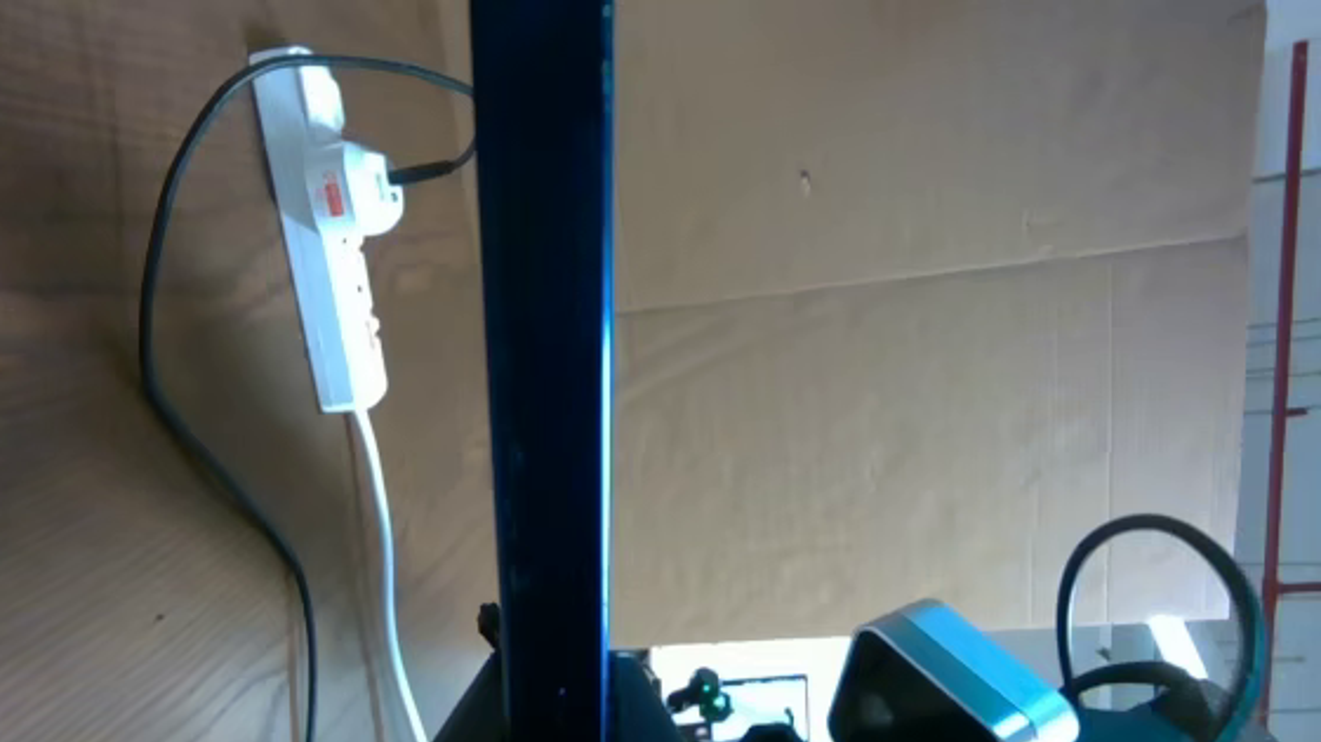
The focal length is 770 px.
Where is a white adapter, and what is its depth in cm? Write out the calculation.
Location: (340, 201)
Opposite edges: (311, 67), (381, 397)
Size in the image = √((381 − 311)² + (397 − 67)²) = 337 px
True size ≈ 19.4 cm
Distance from the camera = focal length × true size ÷ size in the image = 770 × 19.4 ÷ 337 = 44.3 cm
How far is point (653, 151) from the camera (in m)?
0.830
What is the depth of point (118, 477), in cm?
29.3
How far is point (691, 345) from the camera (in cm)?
87.3
